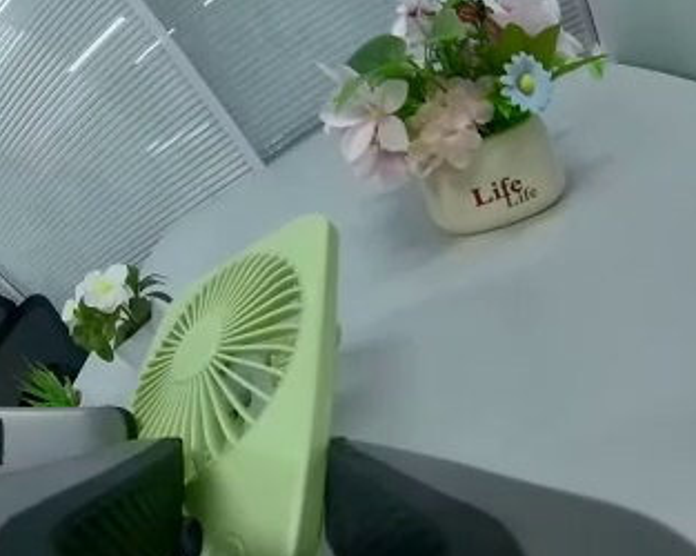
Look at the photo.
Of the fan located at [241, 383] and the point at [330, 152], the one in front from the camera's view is the fan located at [241, 383].
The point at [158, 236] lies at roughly 90.4 cm from the camera.
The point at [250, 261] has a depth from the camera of 14.3 cm.
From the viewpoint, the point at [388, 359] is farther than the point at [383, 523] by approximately 17.1 cm.
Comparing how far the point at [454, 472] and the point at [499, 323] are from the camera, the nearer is the point at [454, 472].
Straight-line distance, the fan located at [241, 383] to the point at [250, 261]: 5.5 cm.
